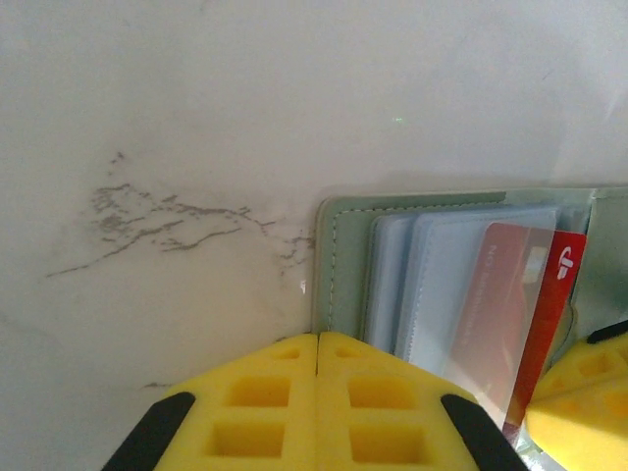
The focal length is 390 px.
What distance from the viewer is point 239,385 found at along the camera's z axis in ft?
0.227

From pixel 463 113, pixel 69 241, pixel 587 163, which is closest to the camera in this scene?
pixel 69 241

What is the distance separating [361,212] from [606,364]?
0.363ft

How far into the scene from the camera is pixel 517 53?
99 mm

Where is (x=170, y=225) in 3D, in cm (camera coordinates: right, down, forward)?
(-2.6, -0.2, 6.9)

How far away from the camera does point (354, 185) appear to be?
0.086 m

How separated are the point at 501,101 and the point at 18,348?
0.389 feet

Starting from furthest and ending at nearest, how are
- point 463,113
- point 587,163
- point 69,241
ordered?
1. point 587,163
2. point 463,113
3. point 69,241

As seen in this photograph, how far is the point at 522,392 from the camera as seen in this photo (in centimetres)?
12.4

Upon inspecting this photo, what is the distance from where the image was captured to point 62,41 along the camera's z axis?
55 millimetres

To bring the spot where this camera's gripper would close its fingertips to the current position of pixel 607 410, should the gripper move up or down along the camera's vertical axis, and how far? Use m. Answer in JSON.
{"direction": "down", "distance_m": 0.023}

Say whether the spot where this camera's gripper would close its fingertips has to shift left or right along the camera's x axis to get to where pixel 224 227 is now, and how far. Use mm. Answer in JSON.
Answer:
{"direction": "left", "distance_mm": 18}

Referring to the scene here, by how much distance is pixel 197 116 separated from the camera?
0.218 ft

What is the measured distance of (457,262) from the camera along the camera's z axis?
9.1cm

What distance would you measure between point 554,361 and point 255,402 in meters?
0.123

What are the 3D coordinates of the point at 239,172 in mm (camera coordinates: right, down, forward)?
(-14, -12, 73)

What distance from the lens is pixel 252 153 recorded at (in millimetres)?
73

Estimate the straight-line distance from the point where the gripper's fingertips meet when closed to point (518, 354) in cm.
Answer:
6.5

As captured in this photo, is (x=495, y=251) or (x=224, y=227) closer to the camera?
(x=224, y=227)

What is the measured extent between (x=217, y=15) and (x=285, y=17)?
0.041 ft

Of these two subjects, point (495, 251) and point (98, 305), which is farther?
point (495, 251)

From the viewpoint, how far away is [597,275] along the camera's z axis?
14.2 cm

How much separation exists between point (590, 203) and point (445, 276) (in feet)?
0.237

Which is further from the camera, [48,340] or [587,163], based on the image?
[587,163]

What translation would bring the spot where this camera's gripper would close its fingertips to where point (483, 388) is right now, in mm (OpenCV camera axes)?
(49, 15, 16)

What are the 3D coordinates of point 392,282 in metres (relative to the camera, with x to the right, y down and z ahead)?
(0.018, 0.011, 0.087)

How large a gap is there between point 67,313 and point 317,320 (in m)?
0.049
